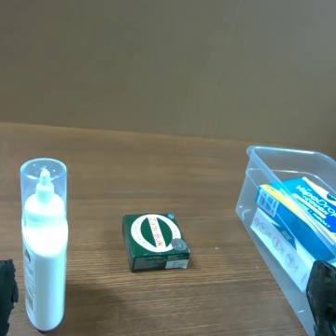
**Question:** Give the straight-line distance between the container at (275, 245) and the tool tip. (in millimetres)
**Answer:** 282 millimetres

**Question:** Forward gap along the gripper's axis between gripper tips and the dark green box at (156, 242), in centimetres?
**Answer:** 18.5 centimetres

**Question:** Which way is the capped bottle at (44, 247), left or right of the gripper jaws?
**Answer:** left

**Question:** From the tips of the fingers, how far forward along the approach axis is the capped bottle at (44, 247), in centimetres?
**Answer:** 8.5 centimetres

